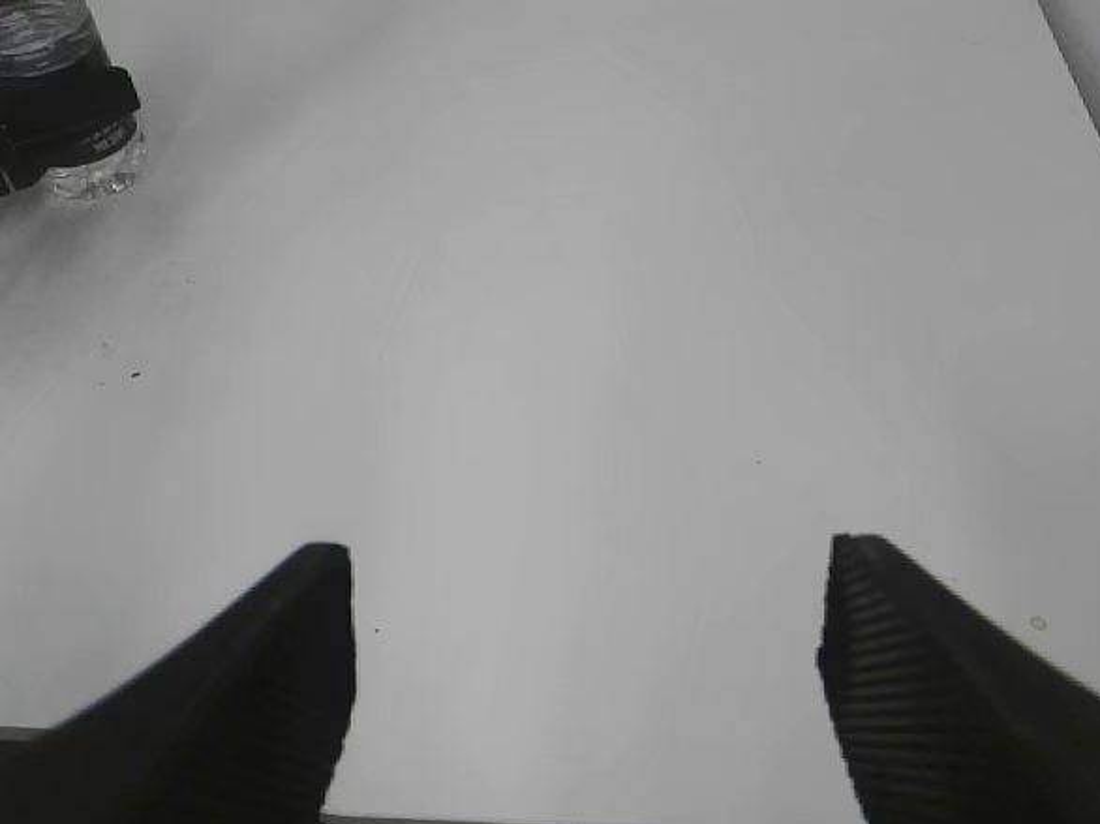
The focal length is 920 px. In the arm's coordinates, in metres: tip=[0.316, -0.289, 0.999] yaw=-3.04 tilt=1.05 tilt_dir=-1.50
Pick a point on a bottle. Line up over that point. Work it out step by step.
Bottle: at (47, 36)
Going straight down, the gripper lands: below the image
Error right in the image ≈ -0.231 m
Error up in the image ≈ 0.336 m
Image right, in the arm's axes = (cos(yaw), sin(yaw)) = (cos(-3.04), sin(-3.04)) = (-0.995, -0.101)
Image up, in the arm's axes = (-sin(yaw), cos(yaw)) = (0.101, -0.995)
Move = error right · image right + error up · image up = -0.231 · (-0.995, -0.101) + 0.336 · (0.101, -0.995) = (0.264, -0.311) m
Goal = tip + move = (0.316, -0.289) + (0.264, -0.311) = (0.580, -0.600) m
Distance to move = √(0.264² + (-0.311)²) = 0.408 m
Lined up before moving (within 0.02 m)? 0.408 ≥ 0.02, so no
